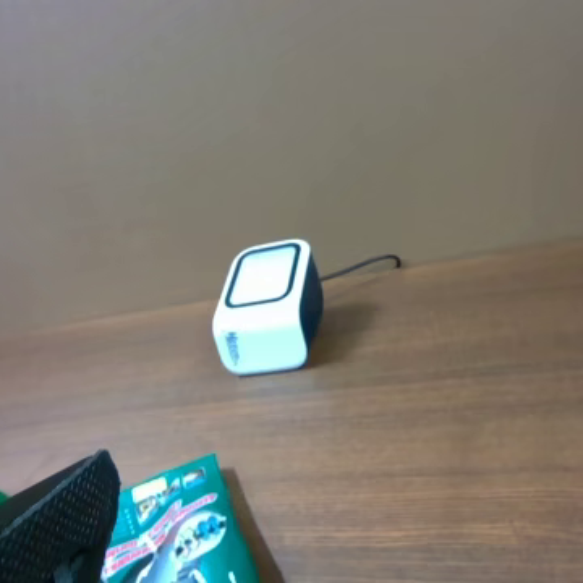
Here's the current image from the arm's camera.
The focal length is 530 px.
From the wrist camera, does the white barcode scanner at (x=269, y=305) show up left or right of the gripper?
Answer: left
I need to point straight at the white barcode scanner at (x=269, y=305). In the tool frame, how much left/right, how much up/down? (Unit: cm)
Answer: left by 9.6 cm, then down by 14.4 cm
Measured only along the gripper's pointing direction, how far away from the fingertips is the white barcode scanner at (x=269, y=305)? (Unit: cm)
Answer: 36.4 cm
